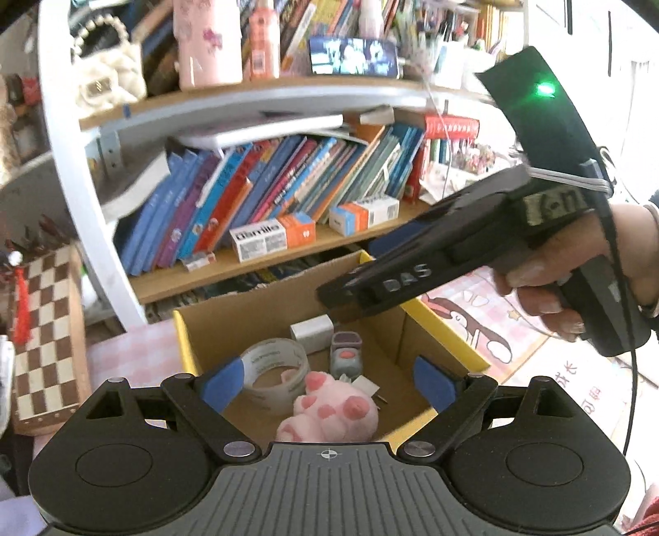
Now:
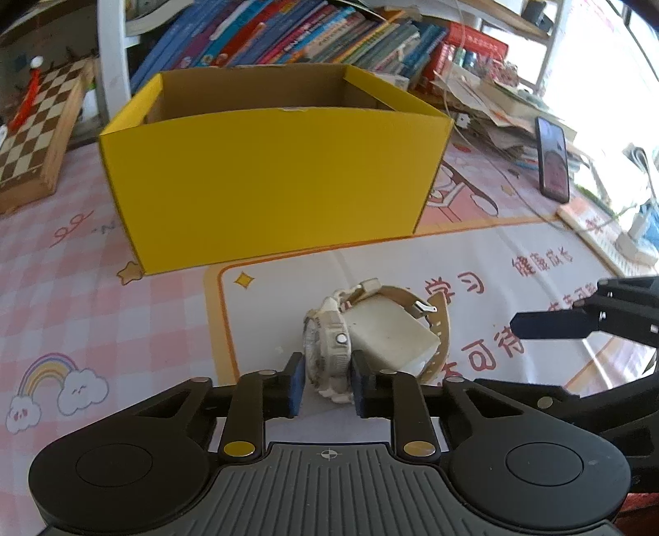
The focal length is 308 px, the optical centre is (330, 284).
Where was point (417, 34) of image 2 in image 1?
[398, 145]
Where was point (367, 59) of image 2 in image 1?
[356, 188]
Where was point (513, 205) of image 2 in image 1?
[521, 334]
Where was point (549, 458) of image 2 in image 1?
on the gripper
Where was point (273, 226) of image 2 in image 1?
hidden
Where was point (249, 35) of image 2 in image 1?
[236, 195]
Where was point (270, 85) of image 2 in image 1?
[292, 297]
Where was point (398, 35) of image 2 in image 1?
[380, 153]
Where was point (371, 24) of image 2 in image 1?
[353, 148]
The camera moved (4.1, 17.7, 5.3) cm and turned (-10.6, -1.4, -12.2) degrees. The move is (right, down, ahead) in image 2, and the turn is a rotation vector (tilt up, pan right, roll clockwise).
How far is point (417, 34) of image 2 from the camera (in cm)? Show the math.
In image 1: (398, 145)
Lens distortion: too large to triangulate
Estimated depth ≈ 47.5 cm
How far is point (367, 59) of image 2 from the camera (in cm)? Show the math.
In image 1: (356, 188)
Lens distortion: too large to triangulate
Estimated depth ≈ 50.0 cm
